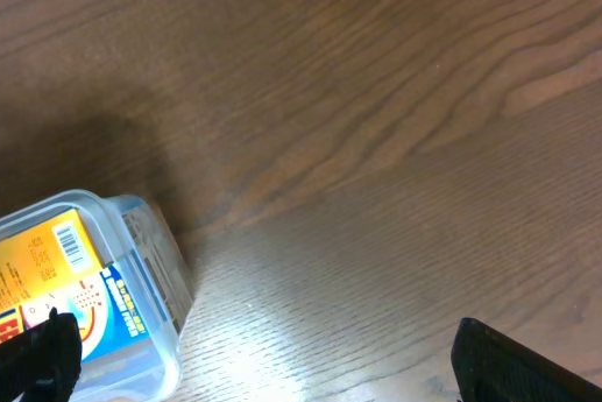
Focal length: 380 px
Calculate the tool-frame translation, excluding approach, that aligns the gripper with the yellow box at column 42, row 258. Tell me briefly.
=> You'd move 13.0cm left and 4.6cm down.
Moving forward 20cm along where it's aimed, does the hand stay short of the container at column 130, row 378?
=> no
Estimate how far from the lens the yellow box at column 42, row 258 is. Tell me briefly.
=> 21.8cm.
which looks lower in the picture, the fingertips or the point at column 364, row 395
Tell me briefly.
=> In the picture, the point at column 364, row 395 appears lower than the fingertips.
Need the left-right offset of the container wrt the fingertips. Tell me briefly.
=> It comes to 9.2cm left.
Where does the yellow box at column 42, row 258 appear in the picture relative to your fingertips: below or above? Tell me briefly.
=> The yellow box at column 42, row 258 appears above the fingertips in the picture.
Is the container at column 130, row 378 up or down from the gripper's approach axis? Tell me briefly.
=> Go down.
